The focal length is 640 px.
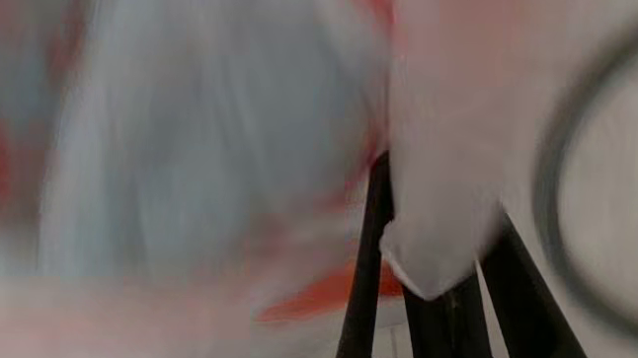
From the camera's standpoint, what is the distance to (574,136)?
0.361m

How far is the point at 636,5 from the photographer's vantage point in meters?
0.325

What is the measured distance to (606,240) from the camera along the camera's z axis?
38.2cm

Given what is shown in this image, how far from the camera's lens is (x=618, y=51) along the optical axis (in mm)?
338

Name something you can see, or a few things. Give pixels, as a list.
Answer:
- bag [189,131]

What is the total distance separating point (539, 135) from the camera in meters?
0.361

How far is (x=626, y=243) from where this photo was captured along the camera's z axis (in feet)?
1.253

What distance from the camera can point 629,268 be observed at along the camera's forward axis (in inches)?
15.29

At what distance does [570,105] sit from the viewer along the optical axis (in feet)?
1.163
